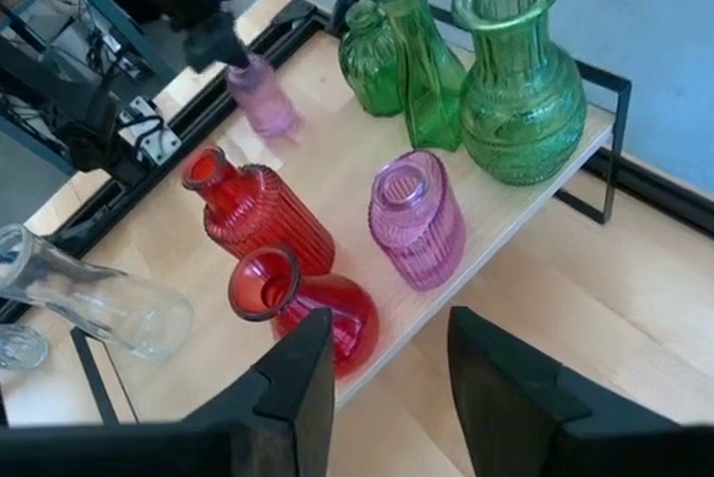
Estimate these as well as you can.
Operator: Test item: indicate whether the wide round lip near x=471, y=20 is located left or right of the gripper. Return JSON.
Robot: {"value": "right"}
Operator: Along the approach axis only, how far from the fingertips to the red vase near x=274, y=292? (in millimetres) Return JSON.
Robot: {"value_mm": 132}
Operator: pointing line of jaws within 50 mm of the pink vase near x=417, y=224
Return JSON.
Robot: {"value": true}
